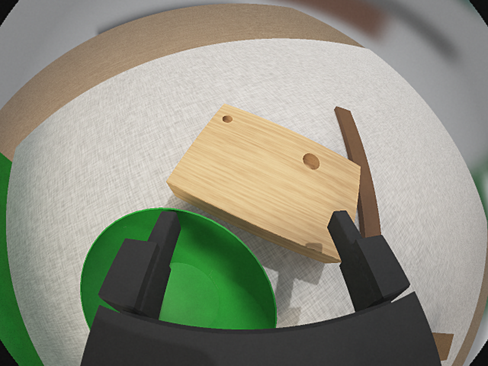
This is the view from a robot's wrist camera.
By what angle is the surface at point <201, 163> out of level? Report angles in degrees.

0

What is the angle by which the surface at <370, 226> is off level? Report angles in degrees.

0

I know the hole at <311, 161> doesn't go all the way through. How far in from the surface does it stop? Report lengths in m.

0.01

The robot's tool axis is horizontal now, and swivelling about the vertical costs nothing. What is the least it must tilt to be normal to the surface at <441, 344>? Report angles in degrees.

32

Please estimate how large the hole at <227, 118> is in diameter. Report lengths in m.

0.01

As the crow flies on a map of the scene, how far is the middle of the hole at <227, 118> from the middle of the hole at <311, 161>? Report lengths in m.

0.10

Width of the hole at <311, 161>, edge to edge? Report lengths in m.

0.02

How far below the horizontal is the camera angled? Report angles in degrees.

65

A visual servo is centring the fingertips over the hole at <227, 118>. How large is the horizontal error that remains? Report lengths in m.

0.11

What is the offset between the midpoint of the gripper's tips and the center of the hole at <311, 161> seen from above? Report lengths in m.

0.09

